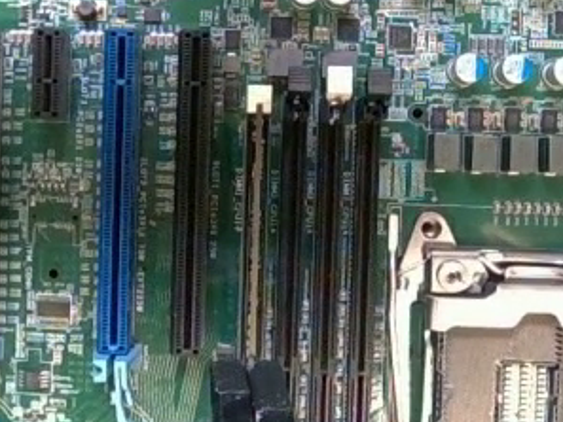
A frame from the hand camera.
the spot at x=442, y=135 camera depth	21 cm
the CPU socket at pixel x=531, y=375 camera depth	22 cm
the spot at x=154, y=36 camera depth	21 cm
the spot at x=203, y=398 camera depth	21 cm
the spot at x=0, y=248 camera depth	21 cm
the spot at x=21, y=203 camera depth	21 cm
lens-to-spot at x=201, y=38 distance	20 cm
3D distance between the spot at x=0, y=248 and the CPU socket at pixel x=531, y=375	15 cm
